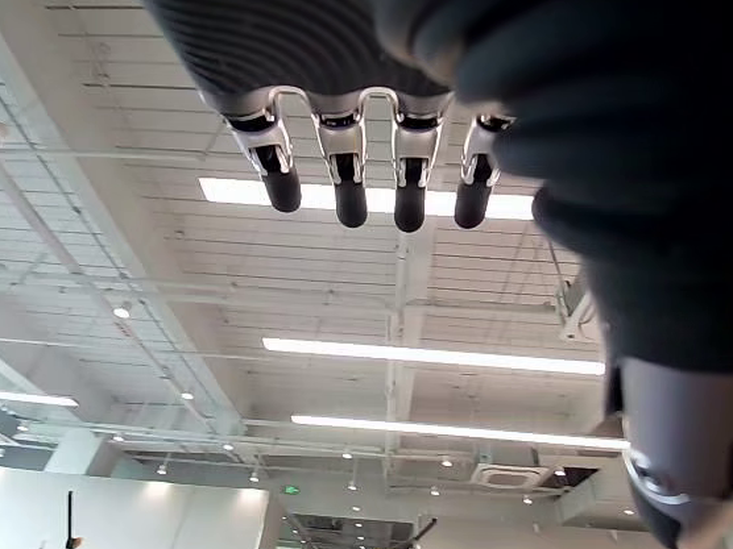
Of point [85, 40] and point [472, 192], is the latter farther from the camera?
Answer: no
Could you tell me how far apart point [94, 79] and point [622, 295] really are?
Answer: 3.06 meters
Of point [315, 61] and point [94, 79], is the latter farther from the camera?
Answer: yes
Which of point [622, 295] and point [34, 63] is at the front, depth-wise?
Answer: point [622, 295]
